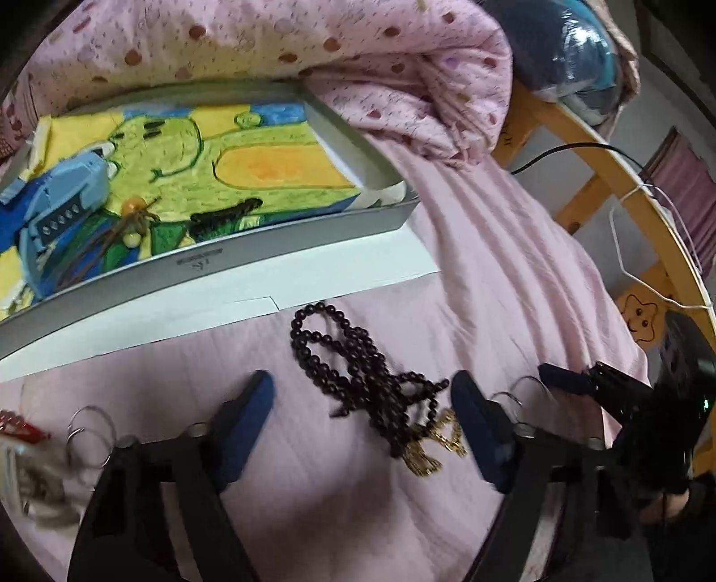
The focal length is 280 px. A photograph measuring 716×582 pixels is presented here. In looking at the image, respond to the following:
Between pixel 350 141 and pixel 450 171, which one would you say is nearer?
pixel 350 141

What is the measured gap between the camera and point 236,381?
11.5 cm

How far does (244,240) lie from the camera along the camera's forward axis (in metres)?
0.124

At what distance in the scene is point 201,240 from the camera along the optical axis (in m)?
0.138

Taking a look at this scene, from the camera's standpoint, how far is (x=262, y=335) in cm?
13.3

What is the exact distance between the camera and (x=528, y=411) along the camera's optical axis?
16.8 centimetres

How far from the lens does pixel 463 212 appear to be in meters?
0.279

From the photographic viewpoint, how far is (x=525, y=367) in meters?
0.187

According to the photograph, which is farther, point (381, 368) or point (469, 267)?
point (469, 267)

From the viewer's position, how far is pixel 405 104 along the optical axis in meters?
0.302

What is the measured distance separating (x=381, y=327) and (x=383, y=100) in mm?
310

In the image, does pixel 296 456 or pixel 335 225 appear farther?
pixel 335 225

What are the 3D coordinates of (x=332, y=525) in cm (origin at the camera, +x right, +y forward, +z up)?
(-1.2, 9.2, -9.9)

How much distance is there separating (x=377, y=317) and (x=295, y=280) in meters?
0.054

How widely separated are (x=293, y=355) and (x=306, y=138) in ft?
0.754

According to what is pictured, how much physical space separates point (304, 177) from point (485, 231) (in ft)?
0.637

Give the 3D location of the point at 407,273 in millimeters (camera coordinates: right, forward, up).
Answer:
(35, 200, 21)

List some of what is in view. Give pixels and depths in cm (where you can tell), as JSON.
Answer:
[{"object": "grey tray", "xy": [201, 262], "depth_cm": 11.9}, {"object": "wooden bed rail", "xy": [627, 196]}, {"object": "dark bead necklace", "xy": [358, 371]}, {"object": "gold chain", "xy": [418, 458]}, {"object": "blue watch", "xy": [63, 202]}]
